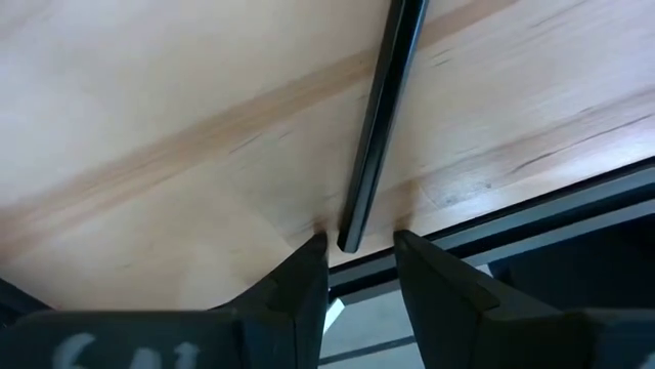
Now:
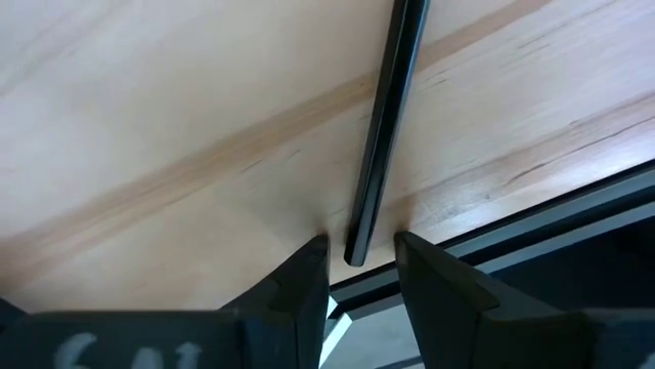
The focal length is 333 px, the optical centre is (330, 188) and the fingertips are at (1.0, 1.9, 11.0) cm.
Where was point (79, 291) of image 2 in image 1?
[69, 268]
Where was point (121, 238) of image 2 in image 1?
[109, 216]
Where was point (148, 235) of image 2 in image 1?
[137, 210]
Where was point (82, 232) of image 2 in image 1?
[67, 204]
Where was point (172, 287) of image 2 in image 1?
[164, 268]
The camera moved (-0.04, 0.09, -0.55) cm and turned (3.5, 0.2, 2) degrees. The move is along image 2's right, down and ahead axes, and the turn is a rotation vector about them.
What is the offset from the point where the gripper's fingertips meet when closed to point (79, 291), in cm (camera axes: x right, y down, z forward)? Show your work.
Match in image 1: (69, 268)
Lens distortion: small
With the camera's turn undone = (69, 268) rotated by (-3.5, -0.2, -2) degrees = (66, 299)
Shift in x = 66 - 79 = -13 px
Pixels from centre = 66 - 330 = -264 px
Depth = (focal length * move right - pixels from centre * move ahead) / shift = (333 * (-0.04) - (-264) * (-0.55)) / (-13) = (-13.32 - 145.2) / (-13) = -158.52 / (-13) = 12.2 cm
Right of the camera ≈ -9.4 cm
Down from the camera ≈ 3.8 cm
From the fingertips = (right, down, depth) - fingertips = (-9.4, 3.8, 12.2) - (1.0, 1.9, 11.0) = (-10.4, 1.9, 1.2) cm
If I closed now, would that point be between the fingertips? no
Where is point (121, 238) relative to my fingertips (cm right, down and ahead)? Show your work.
Match in image 1: (109, 216)
Lens distortion: small
With the camera's turn undone = (109, 216) rotated by (-3.5, -0.2, -2) degrees = (107, 245)
Shift in x = 107 - 121 = -14 px
Pixels from centre = 107 - 330 = -223 px
Depth = (focal length * move right - pixels from centre * move ahead) / shift = (333 * (-0.04) - (-223) * (-0.55)) / (-14) = (-13.32 - 122.65) / (-14) = -135.97 / (-14) = 9.7 cm
Right of the camera = (x - centre x) * depth / focal length = (121 - 330) * 9.7 / 333 = -6.1 cm
Down from the camera = (y - centre y) * depth / focal length = (238 - 188) * 9.7 / 333 = 1.5 cm
From the fingertips = (right, down, depth) - fingertips = (-6.1, 1.5, 9.7) - (1.0, 1.9, 11.0) = (-7.1, -0.4, -1.3) cm
If I closed now, would that point be between the fingertips? no
